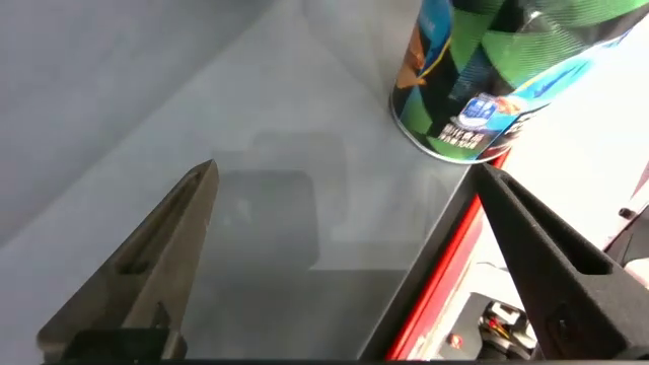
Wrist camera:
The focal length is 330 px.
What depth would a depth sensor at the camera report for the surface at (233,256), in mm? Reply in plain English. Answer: In this image, the depth of the surface at (233,256) is roughly 140 millimetres.
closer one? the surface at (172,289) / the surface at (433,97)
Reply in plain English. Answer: In this photo, of the surface at (172,289) and the surface at (433,97), the one closer to the camera is the surface at (172,289).
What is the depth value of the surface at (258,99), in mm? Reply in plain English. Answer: The distance between the lens and the surface at (258,99) is 172 millimetres.
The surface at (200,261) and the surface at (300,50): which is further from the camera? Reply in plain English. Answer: Of the surface at (200,261) and the surface at (300,50), the one with the larger depth is the surface at (300,50).
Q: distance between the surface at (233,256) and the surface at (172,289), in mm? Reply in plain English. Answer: The 3D distance between the surface at (233,256) and the surface at (172,289) comes to 51 millimetres.
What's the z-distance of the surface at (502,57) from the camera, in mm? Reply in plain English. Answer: The distance from the camera to the surface at (502,57) is 110 millimetres.
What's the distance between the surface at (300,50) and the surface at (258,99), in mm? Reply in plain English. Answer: The distance from the surface at (300,50) to the surface at (258,99) is 39 millimetres.
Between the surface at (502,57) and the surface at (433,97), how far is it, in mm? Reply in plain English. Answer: Straight-line distance, the surface at (433,97) to the surface at (502,57): 33 millimetres.
